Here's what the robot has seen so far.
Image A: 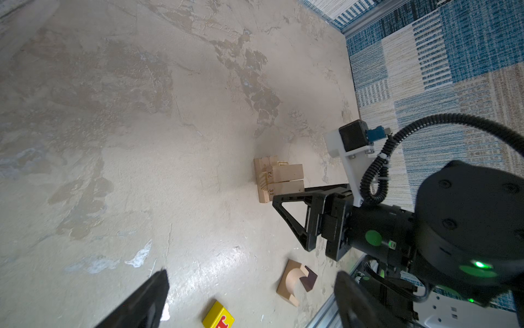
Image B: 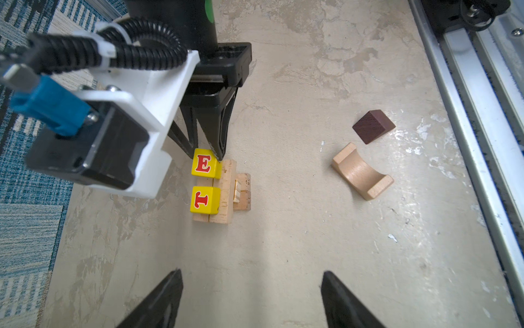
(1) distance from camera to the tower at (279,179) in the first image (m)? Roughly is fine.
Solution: I'd say 0.29 meters.
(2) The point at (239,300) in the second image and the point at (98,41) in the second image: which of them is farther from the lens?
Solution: The point at (239,300) in the second image, it's more distant.
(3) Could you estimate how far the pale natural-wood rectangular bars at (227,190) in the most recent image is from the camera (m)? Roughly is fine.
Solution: That's 0.23 meters.
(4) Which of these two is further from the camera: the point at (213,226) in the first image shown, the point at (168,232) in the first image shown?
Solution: The point at (213,226) in the first image shown is more distant.
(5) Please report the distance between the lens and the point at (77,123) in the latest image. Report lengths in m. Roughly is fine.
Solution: 0.07 meters, roughly.
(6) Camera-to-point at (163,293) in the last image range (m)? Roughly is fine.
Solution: 0.07 meters, roughly.
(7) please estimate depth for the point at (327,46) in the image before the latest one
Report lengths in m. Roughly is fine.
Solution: Estimated at 0.59 meters.
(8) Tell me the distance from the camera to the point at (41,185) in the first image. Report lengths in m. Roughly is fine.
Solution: The point at (41,185) in the first image sits about 0.17 meters away.
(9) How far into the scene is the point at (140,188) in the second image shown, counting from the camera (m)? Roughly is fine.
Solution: That's 0.09 meters.
